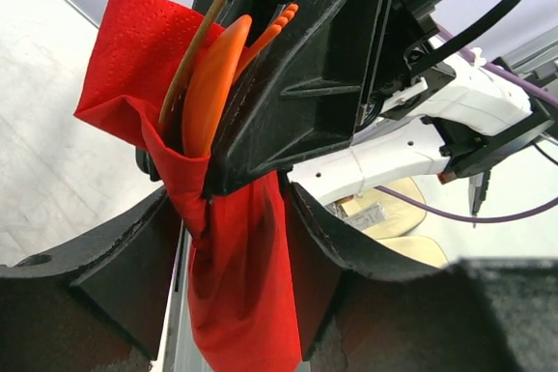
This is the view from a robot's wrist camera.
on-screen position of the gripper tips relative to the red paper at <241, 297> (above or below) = above
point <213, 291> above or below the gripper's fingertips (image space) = below
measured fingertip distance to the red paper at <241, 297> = 40 millimeters
